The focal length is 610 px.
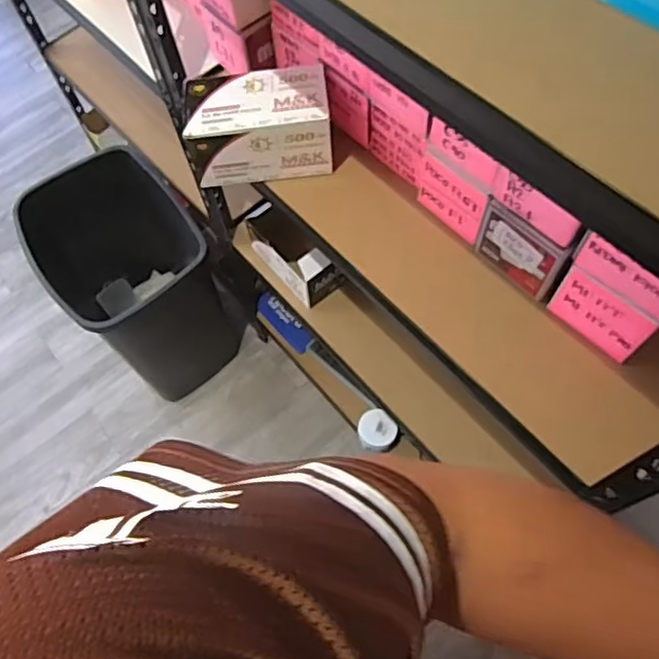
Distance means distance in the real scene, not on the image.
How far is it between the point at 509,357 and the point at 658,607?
0.423 meters

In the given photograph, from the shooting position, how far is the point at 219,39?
2.664 feet

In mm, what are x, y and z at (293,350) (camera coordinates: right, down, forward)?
(-88, 46, 1427)

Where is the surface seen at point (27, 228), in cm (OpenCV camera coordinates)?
(-64.8, -21.9, 125.9)

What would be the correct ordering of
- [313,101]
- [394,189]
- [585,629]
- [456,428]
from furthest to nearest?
[456,428] → [394,189] → [313,101] → [585,629]

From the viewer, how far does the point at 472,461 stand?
1.031m

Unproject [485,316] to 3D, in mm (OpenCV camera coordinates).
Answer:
(183, -17, 744)

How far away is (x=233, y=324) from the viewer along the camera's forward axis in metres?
1.530

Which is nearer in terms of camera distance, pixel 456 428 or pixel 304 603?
pixel 304 603

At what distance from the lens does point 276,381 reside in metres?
1.574

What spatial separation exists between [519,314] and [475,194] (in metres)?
0.152

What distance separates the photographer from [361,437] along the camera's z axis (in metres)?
1.268

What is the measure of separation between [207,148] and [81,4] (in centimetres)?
50.5

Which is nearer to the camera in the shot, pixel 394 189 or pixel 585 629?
pixel 585 629

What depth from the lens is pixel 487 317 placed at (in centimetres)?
74.2

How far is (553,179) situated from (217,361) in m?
1.246

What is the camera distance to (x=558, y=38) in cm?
50.4

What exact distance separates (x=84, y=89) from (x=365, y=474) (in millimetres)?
1469

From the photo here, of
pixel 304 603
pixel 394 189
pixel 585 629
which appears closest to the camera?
pixel 304 603

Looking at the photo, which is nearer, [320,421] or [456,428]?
[456,428]

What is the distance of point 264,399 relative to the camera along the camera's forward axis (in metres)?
1.570

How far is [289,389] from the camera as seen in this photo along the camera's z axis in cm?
157.6

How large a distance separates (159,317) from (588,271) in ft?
3.297
